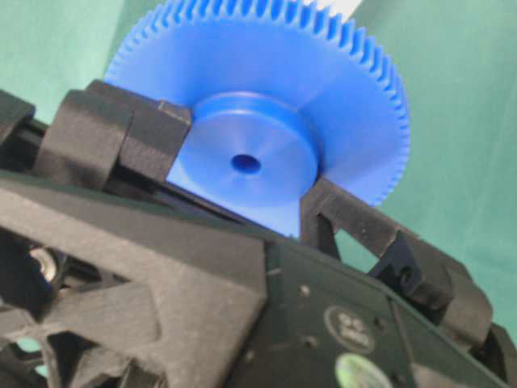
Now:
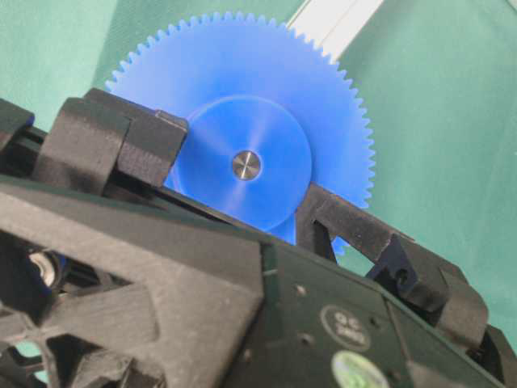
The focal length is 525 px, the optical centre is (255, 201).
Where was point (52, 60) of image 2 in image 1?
[38, 15]
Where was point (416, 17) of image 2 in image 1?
out of view
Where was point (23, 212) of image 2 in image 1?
moved
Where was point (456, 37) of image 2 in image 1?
out of view
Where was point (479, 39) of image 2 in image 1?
out of view
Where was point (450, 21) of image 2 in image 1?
out of view
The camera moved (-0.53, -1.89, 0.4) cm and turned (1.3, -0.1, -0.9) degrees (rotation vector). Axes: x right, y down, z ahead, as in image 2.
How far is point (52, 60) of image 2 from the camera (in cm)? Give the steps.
In image 1: (38, 15)
Lens distortion: small
Corrected for the turn = (38, 15) rotated by (-1.3, 0.1, 0.9) degrees = (44, 25)
Shift in y = 25 - 60 = -35 px
Pixels from centre = 25 - 201 = -176 px
Depth = (focal length * move down - pixels from centre * move ahead) / shift = (525 * (-1.89) - (-176) * 0.4) / (-35) = (-992.25 - (-70.4)) / (-35) = -921.85 / (-35) = 26.3 cm
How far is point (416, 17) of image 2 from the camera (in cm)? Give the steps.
In image 1: out of view, so can't triangulate
Depth by eye ≈ 27.3 cm
